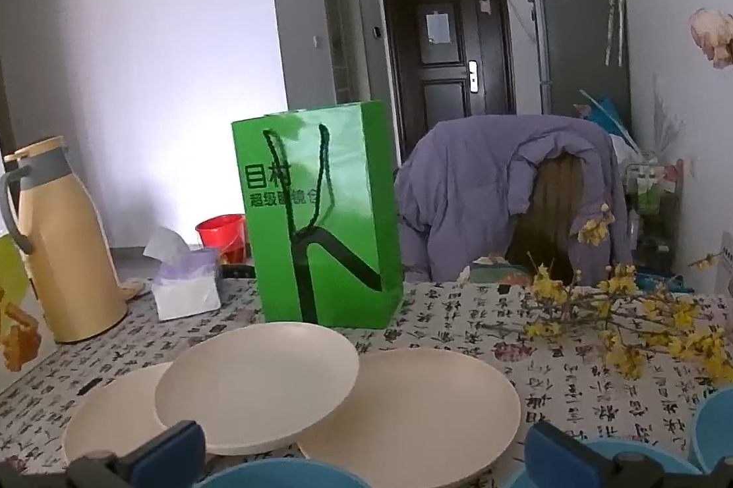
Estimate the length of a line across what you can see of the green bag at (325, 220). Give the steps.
Real size: about 19.1 cm
Opposite edges: (248, 231), (395, 212)
Size in the image = sqrt((395 - 248)^2 + (231 - 212)^2) = 148 px
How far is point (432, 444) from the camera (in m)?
0.427
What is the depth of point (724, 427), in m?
0.310
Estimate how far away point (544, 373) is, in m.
0.496
